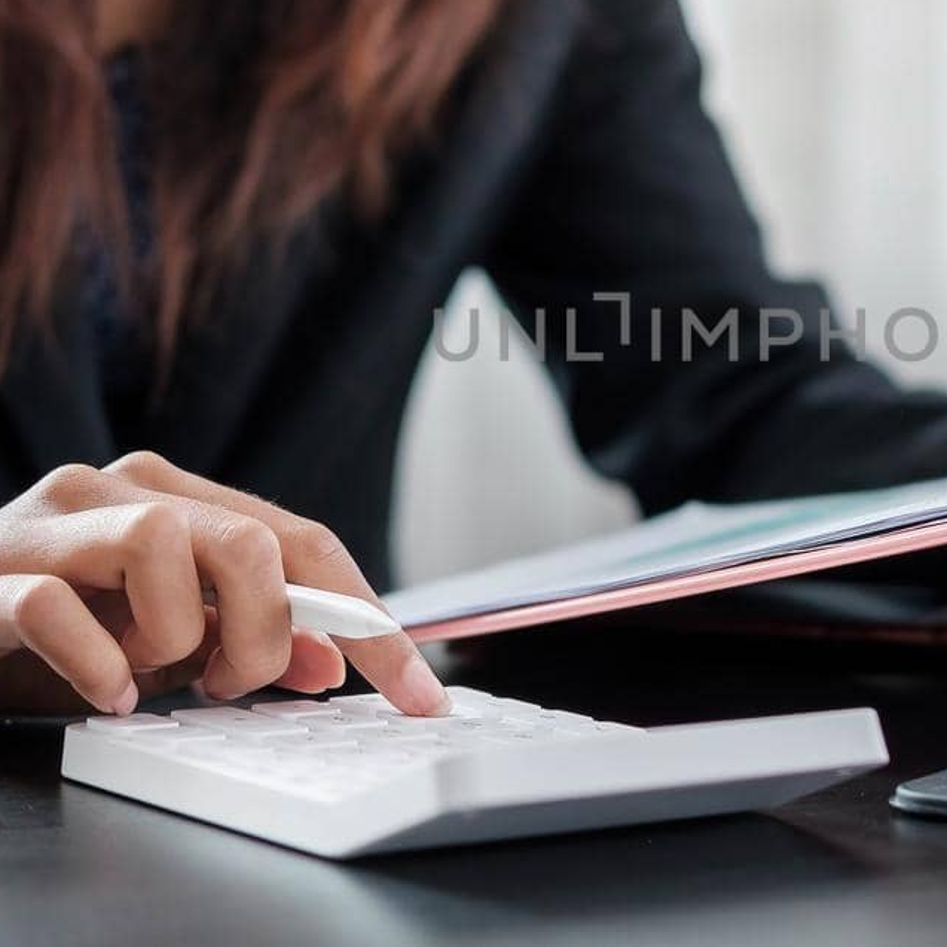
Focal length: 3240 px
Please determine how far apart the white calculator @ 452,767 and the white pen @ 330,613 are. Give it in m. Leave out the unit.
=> 0.106
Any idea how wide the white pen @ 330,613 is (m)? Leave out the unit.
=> 0.010
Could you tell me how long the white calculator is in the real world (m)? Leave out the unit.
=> 0.180
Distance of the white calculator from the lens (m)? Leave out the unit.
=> 0.670
